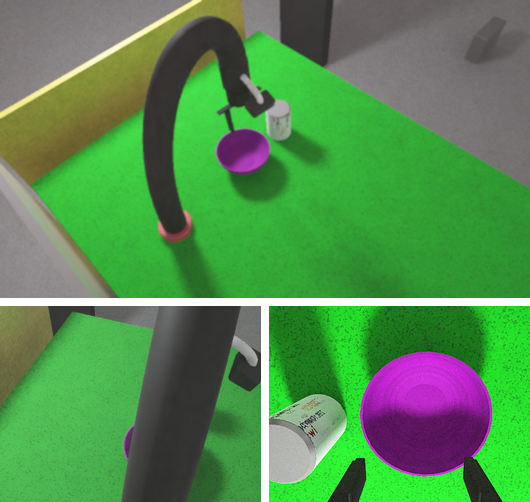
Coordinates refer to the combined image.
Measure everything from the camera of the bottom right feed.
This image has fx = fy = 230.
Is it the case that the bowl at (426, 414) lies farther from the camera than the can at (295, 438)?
yes
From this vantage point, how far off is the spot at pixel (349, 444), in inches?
13.8 inches
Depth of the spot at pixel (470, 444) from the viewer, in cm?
28.6 centimeters
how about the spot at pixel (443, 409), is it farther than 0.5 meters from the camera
no
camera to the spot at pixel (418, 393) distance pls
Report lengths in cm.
31.5 centimeters
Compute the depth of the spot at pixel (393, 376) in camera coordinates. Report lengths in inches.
11.5 inches
